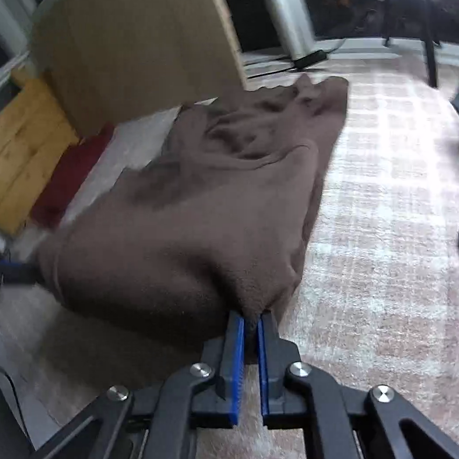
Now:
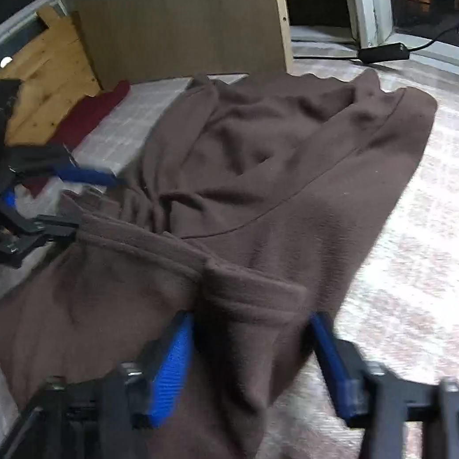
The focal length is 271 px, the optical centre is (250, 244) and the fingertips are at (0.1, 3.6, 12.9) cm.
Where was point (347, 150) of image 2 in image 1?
[301, 120]
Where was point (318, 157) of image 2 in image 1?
[286, 124]
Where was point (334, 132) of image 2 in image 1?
[291, 113]
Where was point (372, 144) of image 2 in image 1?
[314, 112]
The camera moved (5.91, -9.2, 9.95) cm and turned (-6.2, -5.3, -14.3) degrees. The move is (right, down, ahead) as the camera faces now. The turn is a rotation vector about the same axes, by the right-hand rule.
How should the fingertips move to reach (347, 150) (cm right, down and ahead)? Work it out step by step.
Match in image 1: (301, 120)
Lens distortion: too large to triangulate
Depth by eye ≈ 17.1 cm
Right of the camera ≈ 6.7 cm
Down from the camera ≈ -6.5 cm
Offset = (right, down, depth) - fingertips = (6.7, -6.5, 17.1) - (0.1, 3.6, 12.9) = (6.6, -10.1, 4.2) cm
Is that point where the fingertips would close? no
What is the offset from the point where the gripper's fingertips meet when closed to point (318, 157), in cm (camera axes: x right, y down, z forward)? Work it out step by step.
Match in image 1: (286, 124)
Lens distortion: too large to triangulate
Depth by eye ≈ 16.8 cm
Right of the camera ≈ 4.5 cm
Down from the camera ≈ -5.7 cm
Offset = (right, down, depth) - fingertips = (4.5, -5.7, 16.8) - (0.1, 3.6, 12.9) = (4.4, -9.3, 3.9) cm
Is that point where the fingertips would close? no
